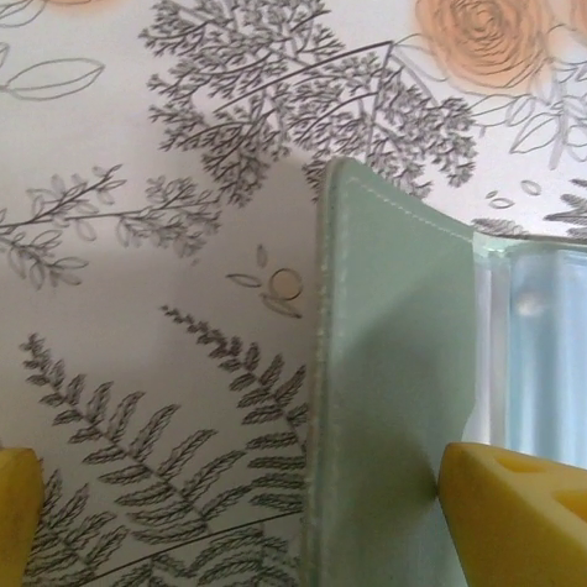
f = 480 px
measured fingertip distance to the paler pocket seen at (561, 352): 8.7 centimetres
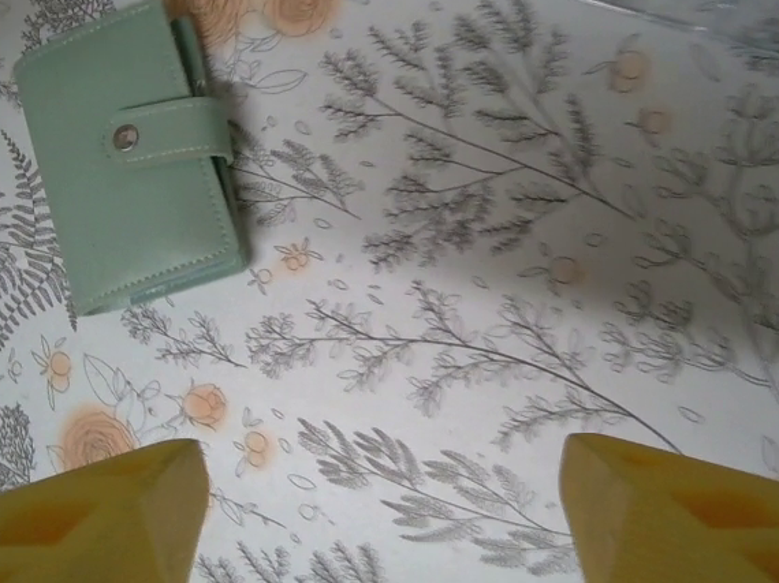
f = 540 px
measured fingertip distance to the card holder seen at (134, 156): 15.4 centimetres
